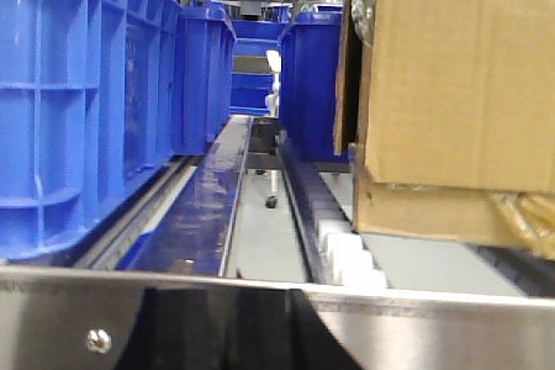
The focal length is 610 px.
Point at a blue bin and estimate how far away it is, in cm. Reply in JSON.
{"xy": [311, 40], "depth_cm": 69.6}
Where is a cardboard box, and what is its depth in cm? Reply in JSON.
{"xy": [484, 89], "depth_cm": 36.5}
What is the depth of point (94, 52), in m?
0.336
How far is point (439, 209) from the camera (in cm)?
38.7
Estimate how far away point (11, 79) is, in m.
0.283
